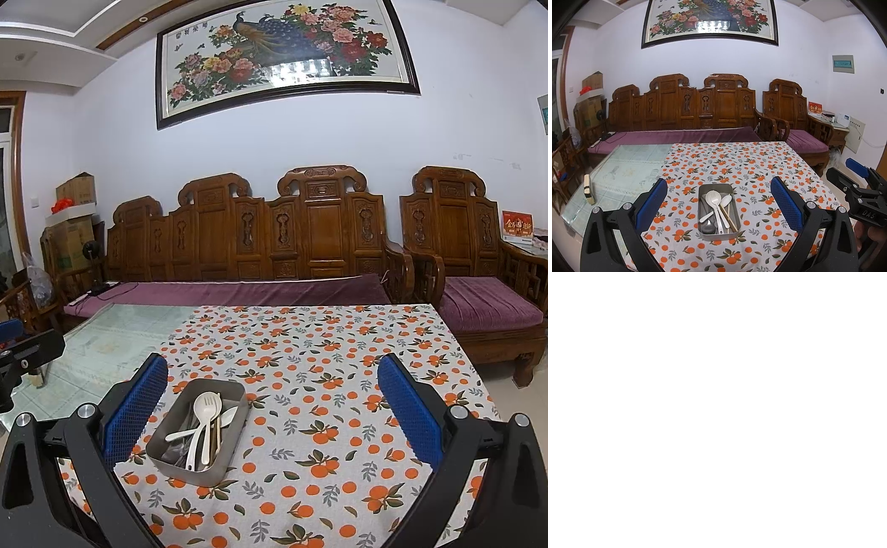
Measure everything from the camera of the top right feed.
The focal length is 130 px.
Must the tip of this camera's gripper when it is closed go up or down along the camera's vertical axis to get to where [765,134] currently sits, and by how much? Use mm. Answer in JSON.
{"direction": "up", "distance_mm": 107}

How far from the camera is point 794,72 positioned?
1344 millimetres

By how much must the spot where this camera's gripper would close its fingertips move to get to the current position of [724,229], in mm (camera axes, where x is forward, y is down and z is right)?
(203, 234, 16)

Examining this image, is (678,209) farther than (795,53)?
No

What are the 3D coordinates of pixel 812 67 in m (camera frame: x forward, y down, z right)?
(1.284, -1.111, 1.394)

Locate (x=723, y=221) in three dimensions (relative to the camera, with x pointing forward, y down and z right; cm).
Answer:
(35.3, 25.2, 1.2)

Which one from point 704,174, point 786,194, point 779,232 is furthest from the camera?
point 704,174

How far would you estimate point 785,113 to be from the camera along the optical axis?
1488 millimetres

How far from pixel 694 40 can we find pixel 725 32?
39.0 centimetres

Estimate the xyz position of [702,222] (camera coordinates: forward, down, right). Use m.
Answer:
(0.345, 0.251, -0.053)

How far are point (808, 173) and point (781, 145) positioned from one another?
32.4cm

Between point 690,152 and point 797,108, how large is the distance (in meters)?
1.513

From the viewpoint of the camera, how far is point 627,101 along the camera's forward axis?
1368 millimetres

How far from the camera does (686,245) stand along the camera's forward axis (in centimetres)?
27.7

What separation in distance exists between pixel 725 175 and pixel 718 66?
1290 millimetres

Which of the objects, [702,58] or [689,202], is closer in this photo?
[689,202]

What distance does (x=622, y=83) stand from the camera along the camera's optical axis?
131.0cm

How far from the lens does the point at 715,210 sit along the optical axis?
1.272 feet

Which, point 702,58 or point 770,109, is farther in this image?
point 770,109

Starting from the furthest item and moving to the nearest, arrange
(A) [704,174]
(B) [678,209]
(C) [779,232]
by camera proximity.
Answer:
1. (A) [704,174]
2. (B) [678,209]
3. (C) [779,232]

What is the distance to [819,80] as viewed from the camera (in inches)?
53.05

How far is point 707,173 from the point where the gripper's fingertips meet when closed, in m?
0.490

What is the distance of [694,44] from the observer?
3.940 feet

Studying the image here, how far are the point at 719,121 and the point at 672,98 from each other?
633 millimetres

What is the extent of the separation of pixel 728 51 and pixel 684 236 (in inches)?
66.62

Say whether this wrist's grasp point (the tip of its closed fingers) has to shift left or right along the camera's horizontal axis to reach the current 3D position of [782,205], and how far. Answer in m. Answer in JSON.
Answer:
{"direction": "right", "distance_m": 0.049}

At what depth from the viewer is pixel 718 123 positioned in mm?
1481
